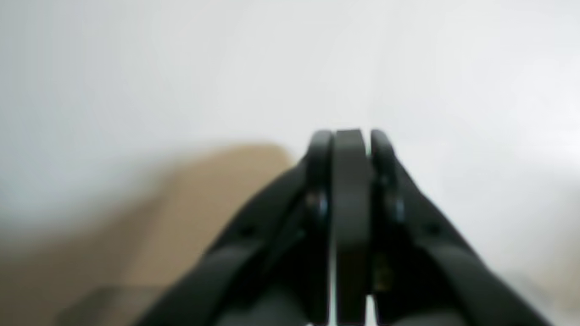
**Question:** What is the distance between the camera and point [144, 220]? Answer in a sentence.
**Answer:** It's about 13.9cm away.

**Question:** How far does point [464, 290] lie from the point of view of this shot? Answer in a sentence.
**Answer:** I'd say 6.7cm.

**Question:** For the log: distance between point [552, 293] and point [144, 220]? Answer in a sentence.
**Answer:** I'd say 12.3cm.

